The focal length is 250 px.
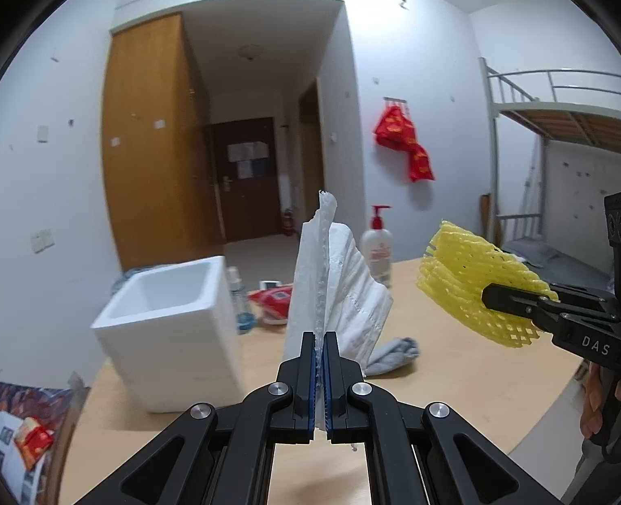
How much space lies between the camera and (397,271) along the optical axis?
26.62 inches

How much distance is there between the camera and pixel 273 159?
3965 millimetres

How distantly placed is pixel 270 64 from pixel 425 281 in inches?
137.14

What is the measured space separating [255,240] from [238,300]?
3743 mm

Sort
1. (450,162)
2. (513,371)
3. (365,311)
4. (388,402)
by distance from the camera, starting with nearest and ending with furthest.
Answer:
(388,402), (365,311), (513,371), (450,162)

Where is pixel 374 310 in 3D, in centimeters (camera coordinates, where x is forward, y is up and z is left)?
(15.7, -3.7, -4.2)

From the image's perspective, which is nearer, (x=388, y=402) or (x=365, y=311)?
(x=388, y=402)

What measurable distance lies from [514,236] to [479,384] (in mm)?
1893

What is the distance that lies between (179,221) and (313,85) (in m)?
1.943

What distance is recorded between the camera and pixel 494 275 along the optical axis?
0.464ft

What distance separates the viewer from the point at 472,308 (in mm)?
147

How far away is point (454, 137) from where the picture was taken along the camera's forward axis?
1.786 meters

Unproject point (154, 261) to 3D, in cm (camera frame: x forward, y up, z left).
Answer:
(154.6, -4.2, 112.4)

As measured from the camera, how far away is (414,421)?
61 millimetres

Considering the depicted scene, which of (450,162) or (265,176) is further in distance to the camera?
(265,176)

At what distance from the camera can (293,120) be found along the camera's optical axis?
126.74 inches

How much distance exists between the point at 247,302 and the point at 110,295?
4.663ft

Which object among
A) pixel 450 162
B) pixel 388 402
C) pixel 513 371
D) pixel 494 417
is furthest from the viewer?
pixel 450 162

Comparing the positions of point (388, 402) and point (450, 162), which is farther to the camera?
point (450, 162)

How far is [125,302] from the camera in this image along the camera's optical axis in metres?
0.290

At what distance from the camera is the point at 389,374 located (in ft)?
1.059

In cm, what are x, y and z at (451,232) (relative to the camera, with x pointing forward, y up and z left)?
(16.1, 1.6, -10.2)

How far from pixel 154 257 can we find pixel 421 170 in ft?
6.747
